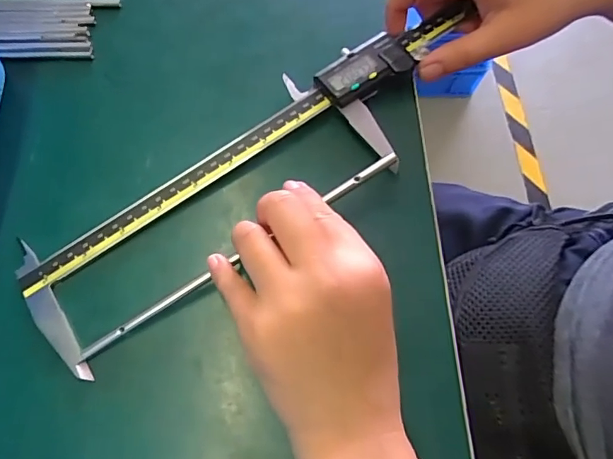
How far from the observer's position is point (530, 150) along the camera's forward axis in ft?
3.554

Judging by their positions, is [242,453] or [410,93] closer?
[242,453]

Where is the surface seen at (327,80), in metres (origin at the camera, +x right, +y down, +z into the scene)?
(0.012, -0.095, 0.302)

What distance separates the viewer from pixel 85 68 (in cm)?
31.9

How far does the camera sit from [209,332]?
266mm

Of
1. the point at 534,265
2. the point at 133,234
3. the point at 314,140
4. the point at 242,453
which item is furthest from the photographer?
the point at 534,265

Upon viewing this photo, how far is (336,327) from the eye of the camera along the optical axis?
0.210 meters

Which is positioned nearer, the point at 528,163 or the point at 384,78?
the point at 384,78

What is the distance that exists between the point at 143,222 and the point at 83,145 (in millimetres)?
76

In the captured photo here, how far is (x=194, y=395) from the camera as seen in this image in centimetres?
25.6

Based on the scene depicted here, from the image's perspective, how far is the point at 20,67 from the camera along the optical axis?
1.043 ft

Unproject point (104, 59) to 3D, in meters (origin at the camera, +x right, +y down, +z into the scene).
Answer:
(-0.148, -0.124, 0.324)

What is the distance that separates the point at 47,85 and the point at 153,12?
99 mm

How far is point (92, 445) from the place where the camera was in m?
0.242

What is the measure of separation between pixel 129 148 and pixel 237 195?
84 mm

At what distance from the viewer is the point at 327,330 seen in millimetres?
209

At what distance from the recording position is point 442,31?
32.4cm

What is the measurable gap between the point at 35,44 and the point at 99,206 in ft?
0.462

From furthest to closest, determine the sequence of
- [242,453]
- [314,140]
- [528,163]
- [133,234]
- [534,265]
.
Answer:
[528,163]
[534,265]
[314,140]
[133,234]
[242,453]

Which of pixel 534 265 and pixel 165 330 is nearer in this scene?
pixel 165 330

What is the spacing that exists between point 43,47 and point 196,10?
11.8 centimetres

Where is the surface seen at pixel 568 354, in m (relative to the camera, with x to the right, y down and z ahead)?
(0.156, 0.074, 0.336)

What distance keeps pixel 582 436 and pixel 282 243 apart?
225 millimetres
